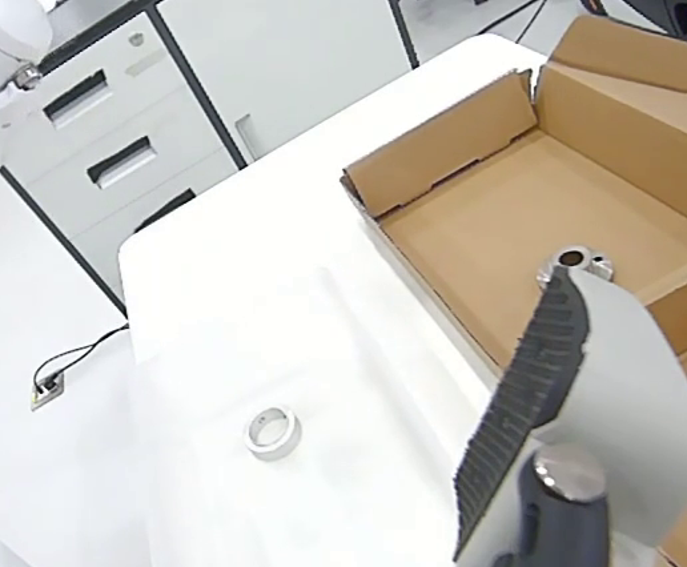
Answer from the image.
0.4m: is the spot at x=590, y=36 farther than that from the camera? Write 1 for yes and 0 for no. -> 1
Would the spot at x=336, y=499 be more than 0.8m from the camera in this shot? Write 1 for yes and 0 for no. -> 0
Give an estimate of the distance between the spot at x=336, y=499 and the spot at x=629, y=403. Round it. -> approx. 0.43m
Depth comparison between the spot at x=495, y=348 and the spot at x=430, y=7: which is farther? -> the spot at x=430, y=7
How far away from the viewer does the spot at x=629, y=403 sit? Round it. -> approx. 0.09m
